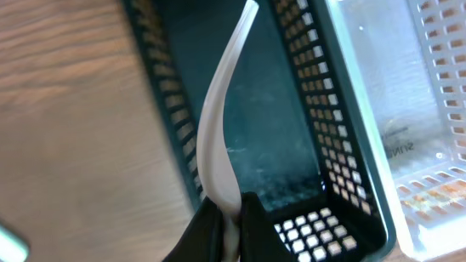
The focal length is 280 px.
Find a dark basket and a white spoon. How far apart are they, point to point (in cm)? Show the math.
Dark basket: pixel (299, 150), depth: about 26.8 cm
White spoon: pixel (216, 172), depth: about 8.5 cm
Gap in the image plane: about 7.8 cm
Depth gap = 26.8 - 8.5 = 18.3 cm
Total distance = sqrt(gap in the image plane^2 + depth gap^2) = sqrt(7.8^2 + 18.3^2) = 19.9 cm
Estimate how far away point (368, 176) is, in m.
0.191
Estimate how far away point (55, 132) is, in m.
0.268
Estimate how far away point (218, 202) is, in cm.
8.5
